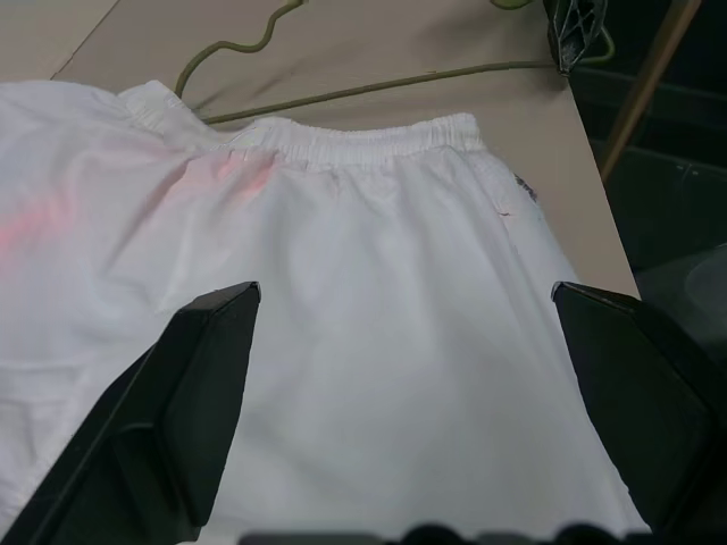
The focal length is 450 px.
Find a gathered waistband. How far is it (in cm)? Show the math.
Location: (155, 107)
Edges: (130, 112), (484, 148)
Span in pixels = sqrt((484 - 130)**2 + (148 - 112)**2) = 356 px
Actual span ~ 21.7 cm
Distance from the camera = focal length * actual span / span in pixels = 450 * 21.7 / 356 = 27.4 cm
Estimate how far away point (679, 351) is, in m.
0.069
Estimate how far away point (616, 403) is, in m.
0.081
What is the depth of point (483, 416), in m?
0.165
